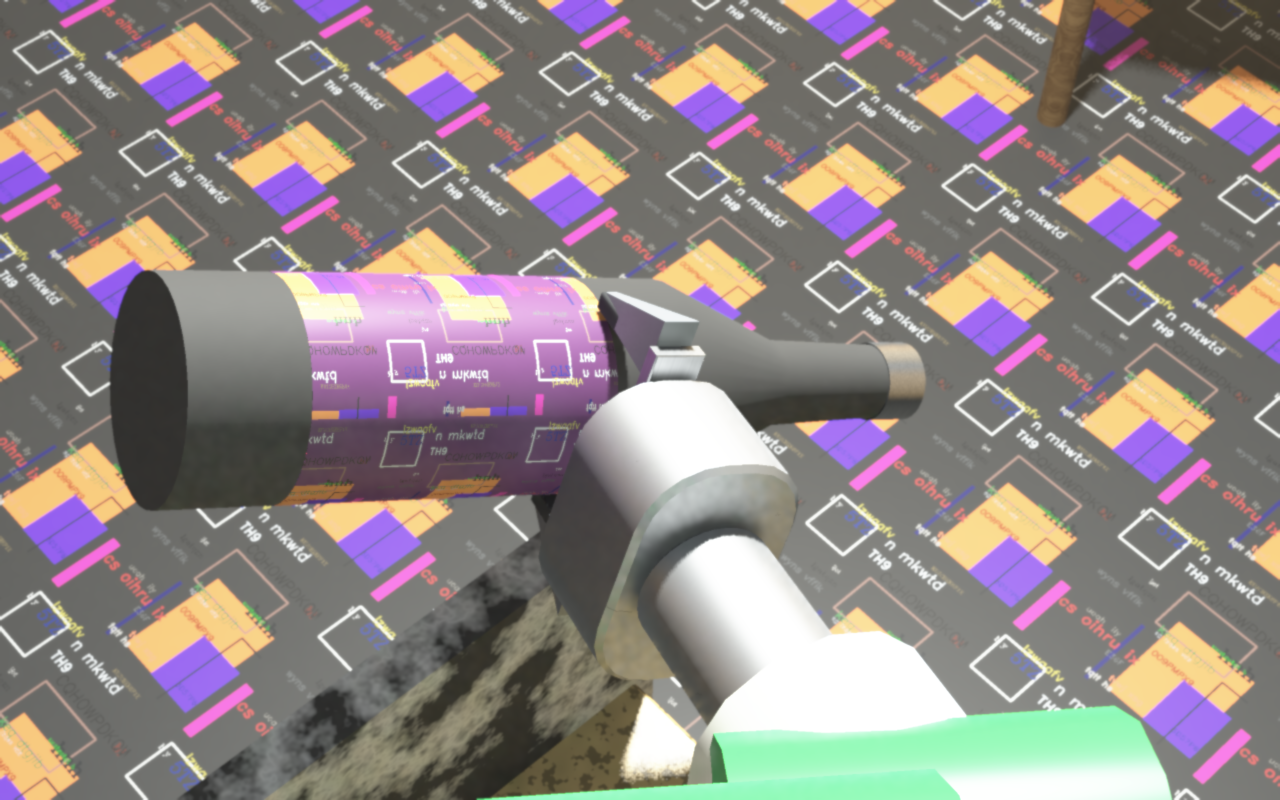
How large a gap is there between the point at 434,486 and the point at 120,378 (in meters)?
0.11

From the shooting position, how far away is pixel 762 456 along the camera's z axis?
0.66m

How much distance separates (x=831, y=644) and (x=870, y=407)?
219 millimetres

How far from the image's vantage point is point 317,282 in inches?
26.70

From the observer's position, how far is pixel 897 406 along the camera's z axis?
2.653ft

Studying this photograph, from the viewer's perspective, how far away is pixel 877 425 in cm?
179.1

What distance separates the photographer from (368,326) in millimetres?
671

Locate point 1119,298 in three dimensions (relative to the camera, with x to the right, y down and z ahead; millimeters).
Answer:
(425, -90, 1880)

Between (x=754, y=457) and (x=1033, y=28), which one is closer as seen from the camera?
(x=754, y=457)

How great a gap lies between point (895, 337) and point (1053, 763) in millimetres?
1312

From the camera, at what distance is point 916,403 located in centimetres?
81.2

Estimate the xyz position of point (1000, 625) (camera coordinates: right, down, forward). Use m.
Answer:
(0.285, 0.178, 1.674)

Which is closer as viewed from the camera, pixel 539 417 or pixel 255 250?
pixel 539 417

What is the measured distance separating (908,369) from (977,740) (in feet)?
0.88

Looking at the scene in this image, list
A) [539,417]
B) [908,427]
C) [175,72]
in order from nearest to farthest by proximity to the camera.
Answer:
[539,417] < [908,427] < [175,72]

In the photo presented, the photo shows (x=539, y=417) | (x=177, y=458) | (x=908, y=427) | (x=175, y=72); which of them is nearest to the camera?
(x=177, y=458)

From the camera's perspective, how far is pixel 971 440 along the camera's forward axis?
1783mm

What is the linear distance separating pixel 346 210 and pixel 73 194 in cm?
25.1

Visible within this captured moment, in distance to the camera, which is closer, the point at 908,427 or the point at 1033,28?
the point at 908,427

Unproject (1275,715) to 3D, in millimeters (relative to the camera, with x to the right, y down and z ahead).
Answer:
(489, 243, 1629)

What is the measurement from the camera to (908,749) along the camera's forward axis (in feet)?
1.83

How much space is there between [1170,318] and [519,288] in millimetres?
1260

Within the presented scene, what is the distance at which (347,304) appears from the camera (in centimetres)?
67.3
